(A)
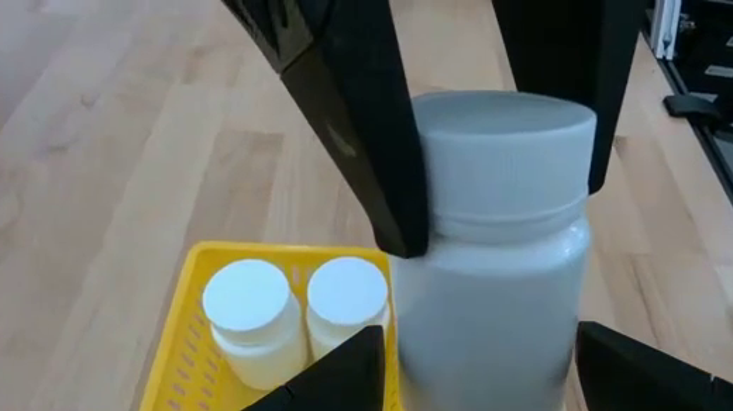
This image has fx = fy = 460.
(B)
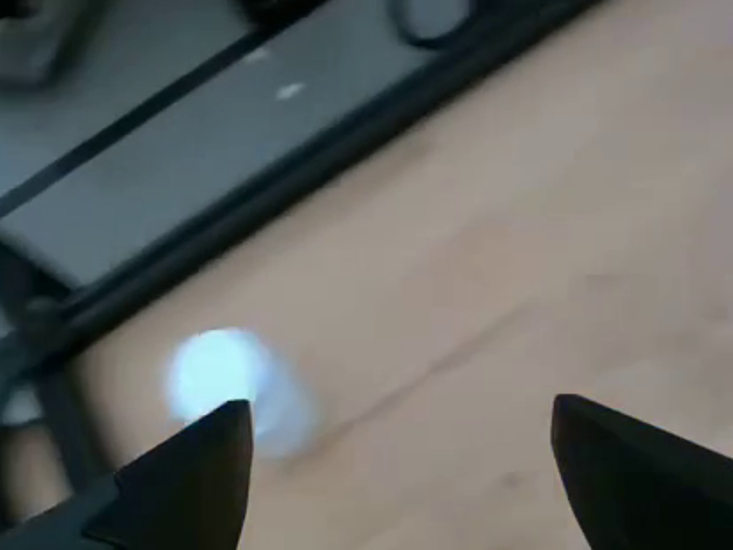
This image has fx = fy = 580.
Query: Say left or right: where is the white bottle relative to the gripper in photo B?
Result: left
